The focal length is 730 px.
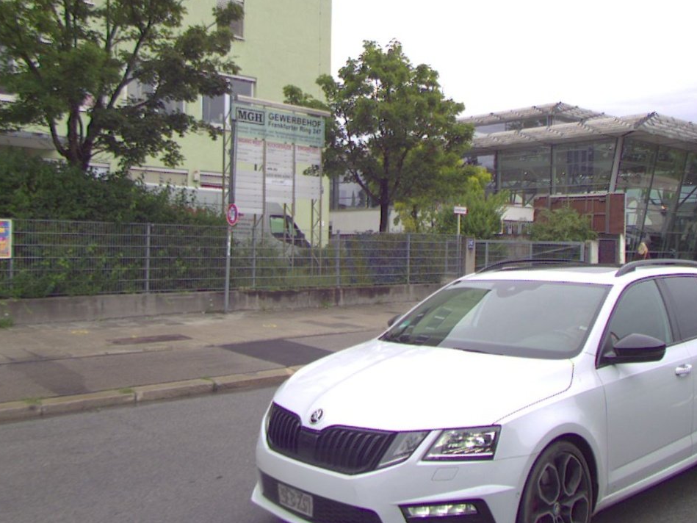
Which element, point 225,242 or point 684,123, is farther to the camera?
point 684,123

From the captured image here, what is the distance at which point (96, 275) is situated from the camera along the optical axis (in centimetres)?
1267

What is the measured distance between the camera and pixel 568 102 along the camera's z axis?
49.2 meters

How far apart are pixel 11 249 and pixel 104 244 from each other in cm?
171

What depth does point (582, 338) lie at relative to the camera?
5.00 m

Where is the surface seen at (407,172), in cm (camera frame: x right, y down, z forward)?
(147, -214, 1847)

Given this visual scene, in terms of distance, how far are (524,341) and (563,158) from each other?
4300cm

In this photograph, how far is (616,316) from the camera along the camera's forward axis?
13.7 ft

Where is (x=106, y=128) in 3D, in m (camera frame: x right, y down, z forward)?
(-4.26, -2.25, 12.59)

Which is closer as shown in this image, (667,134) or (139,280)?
(139,280)

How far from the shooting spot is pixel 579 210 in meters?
27.2

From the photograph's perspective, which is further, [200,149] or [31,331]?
[200,149]

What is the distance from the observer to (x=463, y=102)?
16.9 metres

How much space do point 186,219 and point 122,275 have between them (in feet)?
5.84

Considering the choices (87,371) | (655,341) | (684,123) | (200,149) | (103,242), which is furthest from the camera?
(684,123)

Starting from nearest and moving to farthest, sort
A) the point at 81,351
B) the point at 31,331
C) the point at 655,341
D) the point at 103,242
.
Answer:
1. the point at 655,341
2. the point at 81,351
3. the point at 31,331
4. the point at 103,242

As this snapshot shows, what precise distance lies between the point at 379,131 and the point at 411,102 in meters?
3.01

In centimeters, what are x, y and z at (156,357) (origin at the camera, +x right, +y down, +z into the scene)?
(-252, 121, 942)

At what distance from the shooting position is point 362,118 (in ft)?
57.1

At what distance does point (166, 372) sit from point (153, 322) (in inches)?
168

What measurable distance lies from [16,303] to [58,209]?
1772 millimetres

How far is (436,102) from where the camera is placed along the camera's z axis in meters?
17.0

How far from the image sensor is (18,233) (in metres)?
12.1
